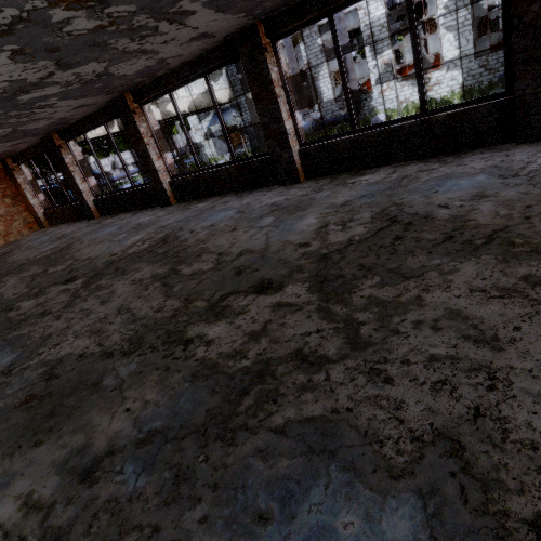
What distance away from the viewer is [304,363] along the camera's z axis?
250cm

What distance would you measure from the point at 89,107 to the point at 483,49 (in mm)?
24457

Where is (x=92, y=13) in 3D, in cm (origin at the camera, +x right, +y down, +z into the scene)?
(-199, -288, 372)

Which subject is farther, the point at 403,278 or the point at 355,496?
the point at 403,278

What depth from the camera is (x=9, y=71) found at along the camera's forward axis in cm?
462

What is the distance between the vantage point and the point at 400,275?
3.12 meters

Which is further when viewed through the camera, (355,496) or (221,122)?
(221,122)

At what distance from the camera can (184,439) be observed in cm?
223

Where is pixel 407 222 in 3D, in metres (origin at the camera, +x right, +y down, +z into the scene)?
(1.61, -0.58, 4.07)

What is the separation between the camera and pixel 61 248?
31.7 ft

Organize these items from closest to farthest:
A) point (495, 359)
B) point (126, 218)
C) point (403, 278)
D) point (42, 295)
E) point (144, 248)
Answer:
1. point (495, 359)
2. point (403, 278)
3. point (42, 295)
4. point (144, 248)
5. point (126, 218)

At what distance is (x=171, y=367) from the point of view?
9.71ft

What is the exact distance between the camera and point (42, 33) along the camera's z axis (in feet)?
12.4

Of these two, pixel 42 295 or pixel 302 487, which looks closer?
pixel 302 487

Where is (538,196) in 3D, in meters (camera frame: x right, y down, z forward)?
(2.82, -0.79, 3.63)

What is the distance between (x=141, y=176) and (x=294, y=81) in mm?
26338

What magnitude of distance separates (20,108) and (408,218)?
304 inches

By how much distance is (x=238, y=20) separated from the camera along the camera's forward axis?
5853 millimetres

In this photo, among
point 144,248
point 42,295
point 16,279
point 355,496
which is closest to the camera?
point 355,496

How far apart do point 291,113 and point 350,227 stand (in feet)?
13.1

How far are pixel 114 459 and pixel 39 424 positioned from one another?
1.02 meters

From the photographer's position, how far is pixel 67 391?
10.3ft

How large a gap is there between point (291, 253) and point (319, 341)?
5.94 feet
